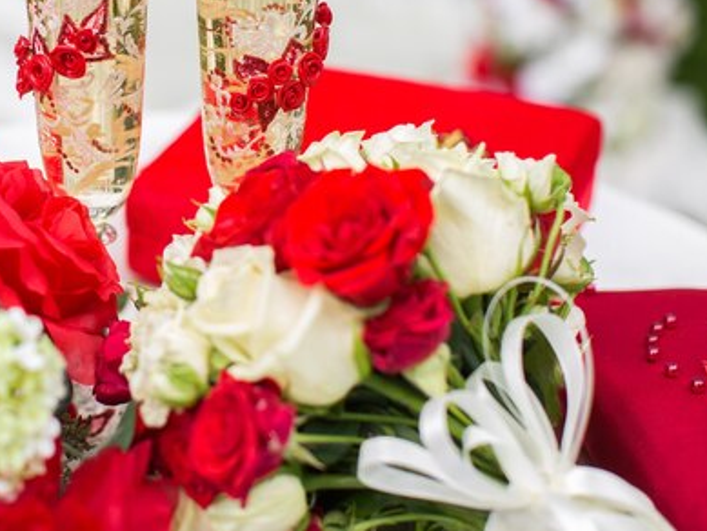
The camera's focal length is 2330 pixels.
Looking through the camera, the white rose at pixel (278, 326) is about 30.6 in away.
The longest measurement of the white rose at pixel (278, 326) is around 2.5 in.
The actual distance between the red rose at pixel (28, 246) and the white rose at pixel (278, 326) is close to 4.0 in.
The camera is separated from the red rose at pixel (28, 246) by 32.5 in.
